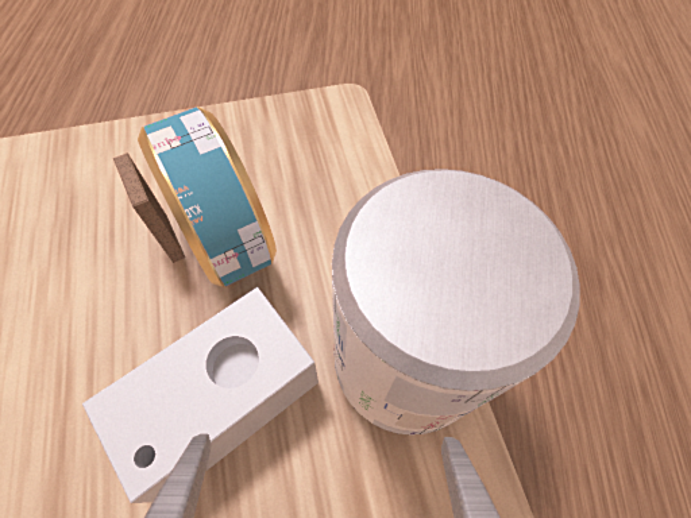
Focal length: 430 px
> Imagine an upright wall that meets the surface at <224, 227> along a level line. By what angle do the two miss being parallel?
33°
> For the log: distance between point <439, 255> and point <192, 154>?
11.2 cm
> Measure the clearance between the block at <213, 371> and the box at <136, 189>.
6.0 cm
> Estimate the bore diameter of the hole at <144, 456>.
0.8 cm
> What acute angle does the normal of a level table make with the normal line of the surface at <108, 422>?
0°
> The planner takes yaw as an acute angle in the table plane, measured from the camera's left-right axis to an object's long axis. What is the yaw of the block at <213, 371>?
39°
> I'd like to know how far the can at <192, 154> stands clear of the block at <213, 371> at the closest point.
1.2 cm
